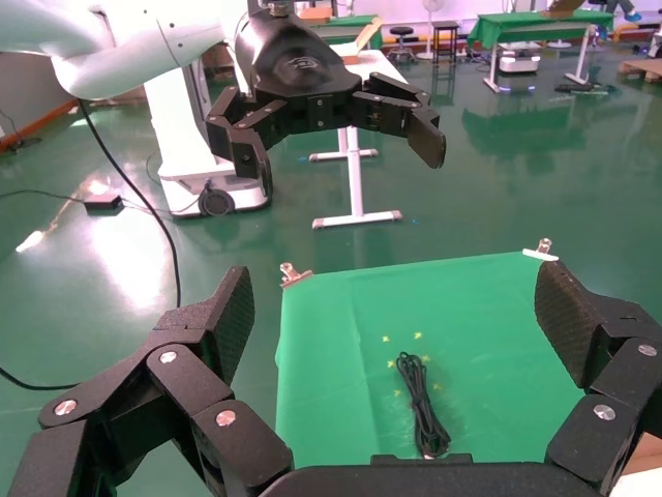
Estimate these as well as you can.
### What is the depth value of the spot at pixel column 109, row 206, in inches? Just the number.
70.7

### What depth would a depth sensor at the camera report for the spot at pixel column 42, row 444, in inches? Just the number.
3.2

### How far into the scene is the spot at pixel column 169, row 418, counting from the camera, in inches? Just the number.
4.0

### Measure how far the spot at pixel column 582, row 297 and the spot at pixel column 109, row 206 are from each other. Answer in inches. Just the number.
75.6

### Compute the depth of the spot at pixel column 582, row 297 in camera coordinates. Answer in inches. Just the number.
4.6

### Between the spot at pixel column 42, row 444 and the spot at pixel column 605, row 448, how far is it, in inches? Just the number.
3.8

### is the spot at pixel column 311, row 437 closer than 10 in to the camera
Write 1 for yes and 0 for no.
0

